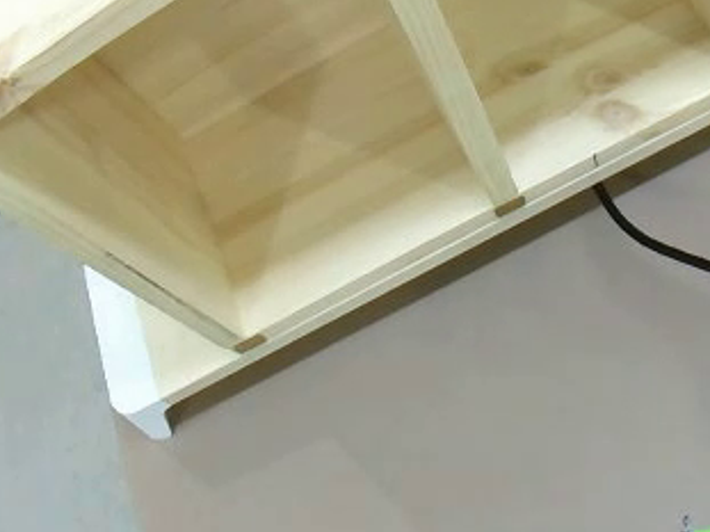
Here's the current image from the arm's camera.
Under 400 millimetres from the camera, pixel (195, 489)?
no
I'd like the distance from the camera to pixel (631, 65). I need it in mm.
509
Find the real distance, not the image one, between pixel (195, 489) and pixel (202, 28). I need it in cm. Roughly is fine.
33
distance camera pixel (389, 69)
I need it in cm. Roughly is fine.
58
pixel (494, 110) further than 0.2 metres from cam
yes
